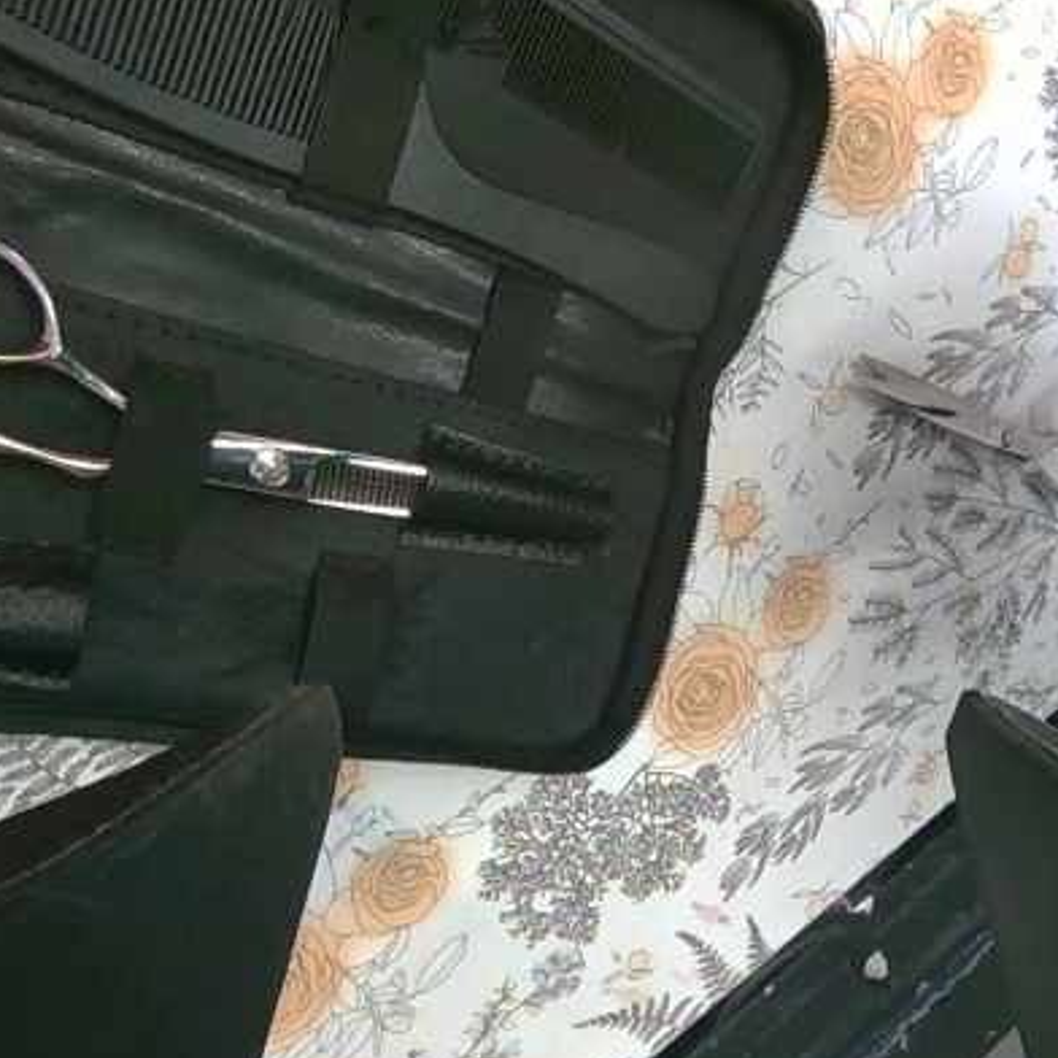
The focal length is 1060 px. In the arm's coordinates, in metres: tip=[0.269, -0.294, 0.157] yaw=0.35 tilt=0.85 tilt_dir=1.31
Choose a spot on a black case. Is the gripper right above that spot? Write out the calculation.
Black case: at (443, 198)
Spot straight below the gripper: (362, 570)
Error right in the picture ≈ 0.021 m
Error up in the picture ≈ 0.085 m
Picture right, in the arm's axes = (cos(yaw), sin(yaw)) = (cos(0.35), sin(0.35)) = (0.939, 0.343)
Picture up, in the arm's axes = (-sin(yaw), cos(yaw)) = (-0.343, 0.939)
Move = error right · picture right + error up · picture up = 0.021 · (0.939, 0.343) + 0.085 · (-0.343, 0.939) = (-0.009, 0.087) m
Goal = tip + move = (0.269, -0.294) + (-0.009, 0.087) = (0.260, -0.207) m
Length of the move = √((-0.009)² + 0.087²) = 0.087 m
Lined up (within 0.02 m)? 0.087 ≥ 0.02, so no
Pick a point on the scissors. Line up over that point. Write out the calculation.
Scissors: at (346, 481)
Spot straight below the gripper: (362, 570)
Error right in the picture ≈ -0.003 m
Error up in the picture ≈ 0.021 m
Picture right, in the arm's axes = (cos(yaw), sin(yaw)) = (cos(0.35), sin(0.35)) = (0.939, 0.343)
Picture up, in the arm's axes = (-sin(yaw), cos(yaw)) = (-0.343, 0.939)
Move = error right · picture right + error up · picture up = -0.003 · (0.939, 0.343) + 0.021 · (-0.343, 0.939) = (-0.010, 0.019) m
Goal = tip + move = (0.269, -0.294) + (-0.010, 0.019) = (0.259, -0.275) m
Length of the move = √((-0.010)² + 0.019²) = 0.021 m
Lined up before the move (within 0.02 m)? 0.021 ≥ 0.02, so no
